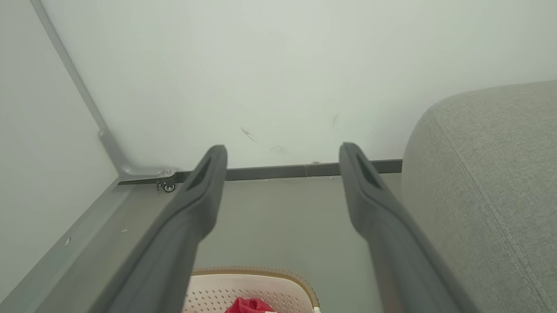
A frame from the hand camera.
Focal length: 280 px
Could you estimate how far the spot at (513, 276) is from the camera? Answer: Looks like 231mm.
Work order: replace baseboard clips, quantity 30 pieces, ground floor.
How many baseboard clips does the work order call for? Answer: 30 pieces
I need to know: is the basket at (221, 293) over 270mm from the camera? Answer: yes
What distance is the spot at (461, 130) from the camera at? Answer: Approximately 382mm.
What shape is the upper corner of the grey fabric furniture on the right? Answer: It is rounded.
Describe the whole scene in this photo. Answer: Two dark gripper fingers reach into view above a grey floor, with pale walls and a dark baseboard behind. A light perforated basket with something red in it sits at the bottom edge, and a grey fabric-covered piece of furniture fills the right side. A grey tube or trim runs down the wall on the left.
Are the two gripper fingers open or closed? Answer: Open, with a gap between them
